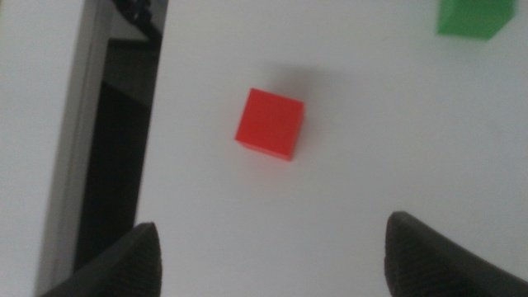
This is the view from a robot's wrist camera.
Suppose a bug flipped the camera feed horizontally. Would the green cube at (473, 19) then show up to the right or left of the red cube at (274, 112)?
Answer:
Left
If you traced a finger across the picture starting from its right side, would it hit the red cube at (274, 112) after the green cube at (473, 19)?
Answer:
Yes
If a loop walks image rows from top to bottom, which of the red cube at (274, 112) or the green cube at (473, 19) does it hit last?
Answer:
The red cube
